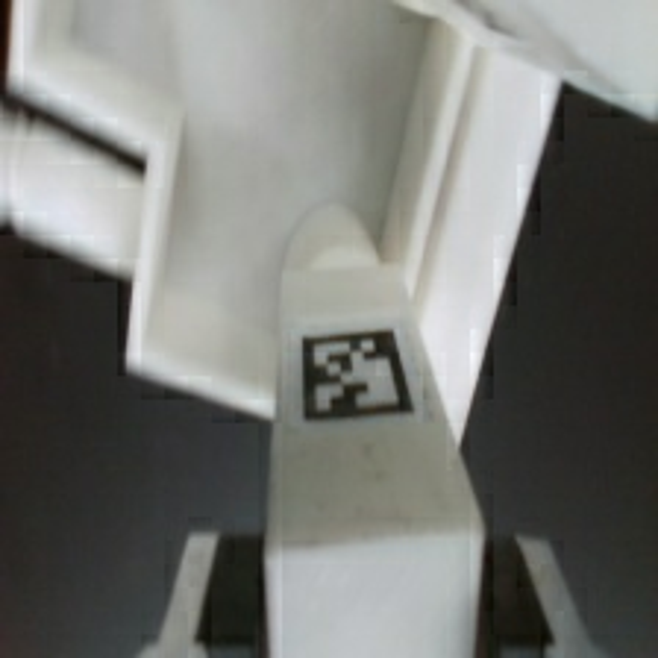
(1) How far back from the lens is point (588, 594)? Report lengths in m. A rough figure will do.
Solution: 0.20
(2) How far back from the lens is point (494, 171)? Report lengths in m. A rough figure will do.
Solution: 0.12
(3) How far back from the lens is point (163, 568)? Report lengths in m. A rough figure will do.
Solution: 0.17
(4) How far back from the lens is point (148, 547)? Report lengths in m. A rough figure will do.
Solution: 0.17
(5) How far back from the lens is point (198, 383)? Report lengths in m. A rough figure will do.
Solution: 0.12
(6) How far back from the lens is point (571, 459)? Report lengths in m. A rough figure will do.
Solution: 0.18
